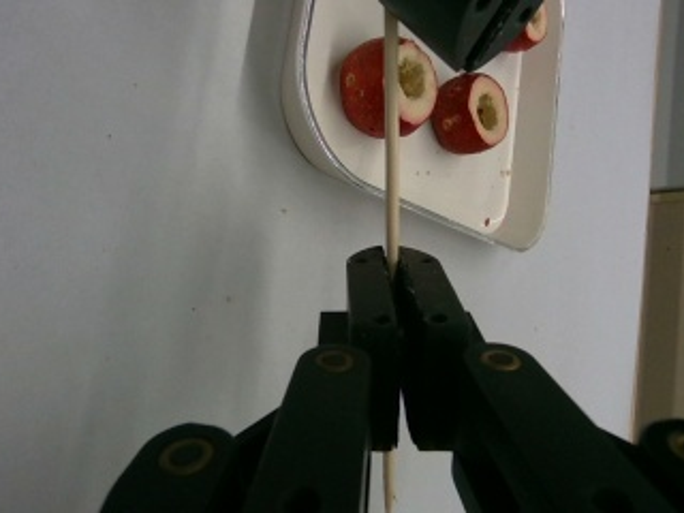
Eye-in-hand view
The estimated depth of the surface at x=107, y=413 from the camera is 104 millimeters.
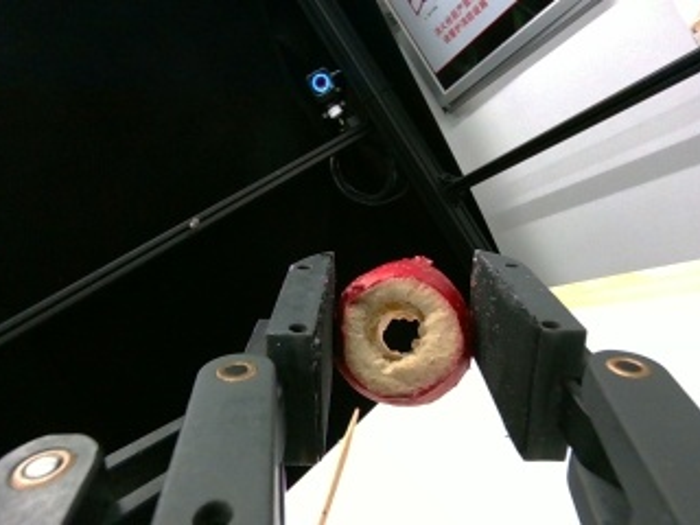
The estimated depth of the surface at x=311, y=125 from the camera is 1580 millimeters.
